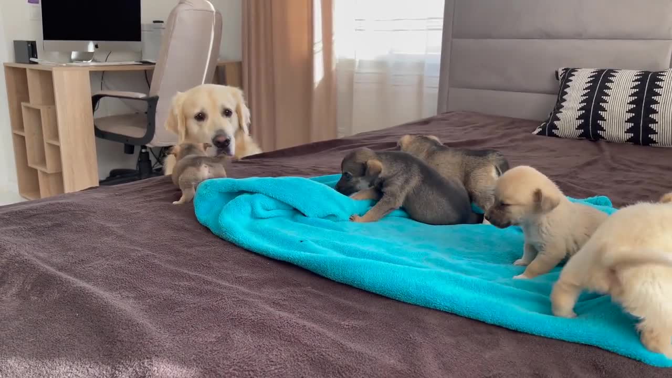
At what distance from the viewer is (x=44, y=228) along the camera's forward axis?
123 cm

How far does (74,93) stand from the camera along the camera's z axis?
133 inches

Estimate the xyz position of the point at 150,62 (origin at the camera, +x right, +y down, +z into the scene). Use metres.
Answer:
(-1.40, -0.96, 3.90)

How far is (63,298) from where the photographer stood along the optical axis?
34.5 inches

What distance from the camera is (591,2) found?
287 centimetres

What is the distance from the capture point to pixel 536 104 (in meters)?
3.11

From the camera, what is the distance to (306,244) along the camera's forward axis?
3.56 ft

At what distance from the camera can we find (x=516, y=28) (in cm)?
316

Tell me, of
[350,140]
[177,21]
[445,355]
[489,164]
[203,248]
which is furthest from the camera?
[177,21]

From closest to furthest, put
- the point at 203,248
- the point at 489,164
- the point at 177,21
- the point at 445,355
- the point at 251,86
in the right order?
the point at 445,355 → the point at 203,248 → the point at 489,164 → the point at 177,21 → the point at 251,86

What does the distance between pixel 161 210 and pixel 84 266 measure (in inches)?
15.2

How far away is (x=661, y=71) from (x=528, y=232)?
2.09 metres

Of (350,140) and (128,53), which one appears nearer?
(350,140)

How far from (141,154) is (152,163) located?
2.79 feet

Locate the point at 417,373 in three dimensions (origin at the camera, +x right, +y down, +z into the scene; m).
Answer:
(0.11, 0.25, 0.70)

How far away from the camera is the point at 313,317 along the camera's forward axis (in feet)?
2.77

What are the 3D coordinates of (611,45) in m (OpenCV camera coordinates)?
(1.51, -0.78, 2.83)

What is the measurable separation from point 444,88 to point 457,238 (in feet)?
8.16

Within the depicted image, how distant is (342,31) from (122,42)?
1809 mm

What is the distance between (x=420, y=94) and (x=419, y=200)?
252 cm

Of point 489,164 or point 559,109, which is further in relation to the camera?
point 559,109

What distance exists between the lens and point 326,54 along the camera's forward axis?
396cm

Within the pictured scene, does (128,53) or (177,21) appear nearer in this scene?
(177,21)
